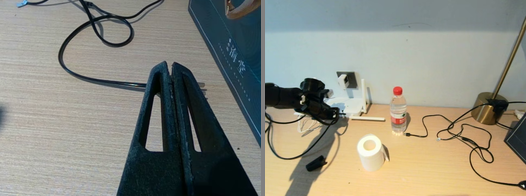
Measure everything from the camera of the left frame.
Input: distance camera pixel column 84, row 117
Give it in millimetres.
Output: 280 millimetres
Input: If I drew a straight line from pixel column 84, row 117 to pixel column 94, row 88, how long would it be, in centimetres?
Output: 4.1 centimetres
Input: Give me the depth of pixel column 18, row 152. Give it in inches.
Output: 10.1 inches
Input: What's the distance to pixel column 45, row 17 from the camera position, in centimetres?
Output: 39.8 centimetres
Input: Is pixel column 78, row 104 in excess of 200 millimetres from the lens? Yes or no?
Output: Yes
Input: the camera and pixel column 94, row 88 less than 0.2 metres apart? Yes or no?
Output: No
